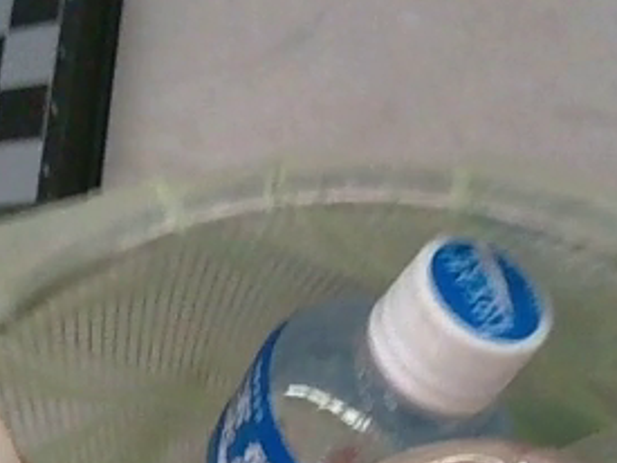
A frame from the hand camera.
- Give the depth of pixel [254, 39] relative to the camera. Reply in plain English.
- The distance between the lens and pixel [254, 39] is 556 mm.
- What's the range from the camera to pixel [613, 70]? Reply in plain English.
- Relative to the camera, pixel [613, 70] sits at a depth of 471 mm.
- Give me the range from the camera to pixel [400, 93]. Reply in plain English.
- Looking through the camera, pixel [400, 93] is about 509 mm away.
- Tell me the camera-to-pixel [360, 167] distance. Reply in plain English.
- In camera coordinates, pixel [360, 167] has a depth of 499 mm.
